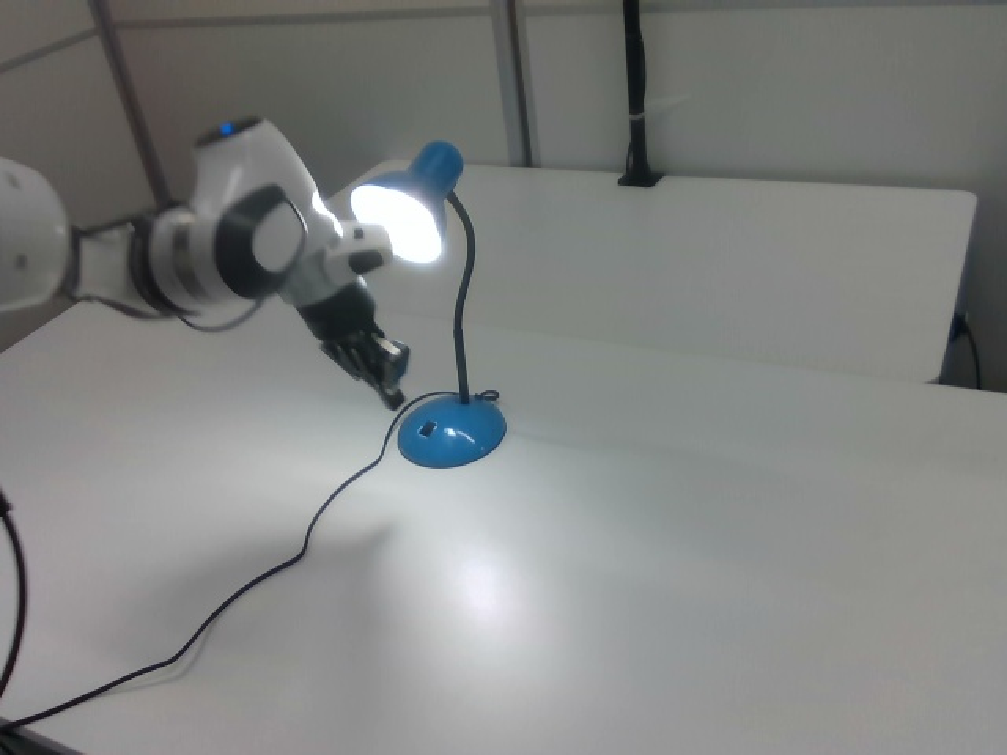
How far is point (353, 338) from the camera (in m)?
1.00
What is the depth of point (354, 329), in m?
0.97
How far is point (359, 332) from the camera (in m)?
0.98
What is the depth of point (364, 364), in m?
1.01
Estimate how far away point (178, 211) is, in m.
0.84
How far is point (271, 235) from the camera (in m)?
0.83
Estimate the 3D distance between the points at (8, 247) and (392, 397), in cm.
49.9
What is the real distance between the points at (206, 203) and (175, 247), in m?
0.05
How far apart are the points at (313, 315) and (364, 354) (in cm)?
7.6
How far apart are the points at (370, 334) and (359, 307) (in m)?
0.03
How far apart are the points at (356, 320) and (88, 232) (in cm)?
26.4
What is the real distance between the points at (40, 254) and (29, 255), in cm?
0.9
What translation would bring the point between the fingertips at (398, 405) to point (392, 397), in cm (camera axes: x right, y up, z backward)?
-0.4, 0.9, 2.3
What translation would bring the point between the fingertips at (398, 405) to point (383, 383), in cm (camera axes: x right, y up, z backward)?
-1.3, 2.5, 4.1
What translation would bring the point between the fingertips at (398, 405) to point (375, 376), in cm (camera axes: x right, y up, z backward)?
-2.0, 3.2, 5.3
